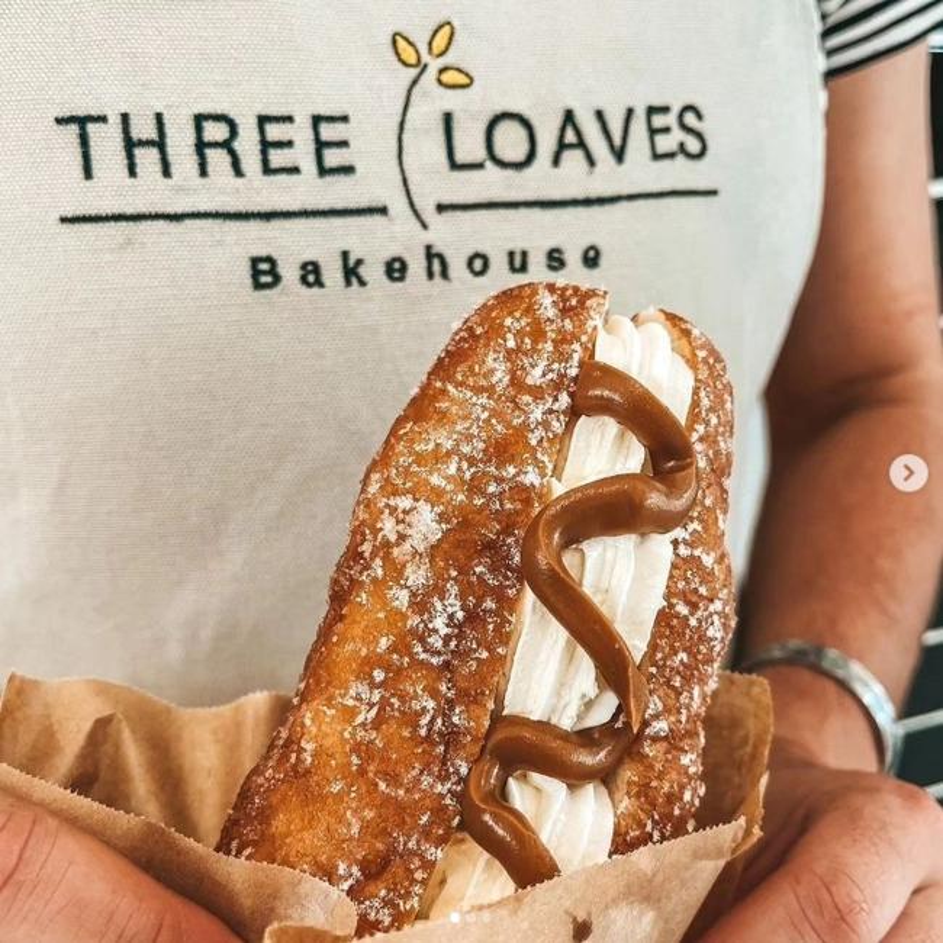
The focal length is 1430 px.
The distance from the camera to the caramel sauce drizzle near 583,621 is twenty-nine centimetres.
The breadth of the white cream filling near 559,656 is about three centimetres.
The real width of the long john pastry near 515,620 is roughly eight centimetres.
The range from the camera to the long john pastry near 515,620 is thirty centimetres.
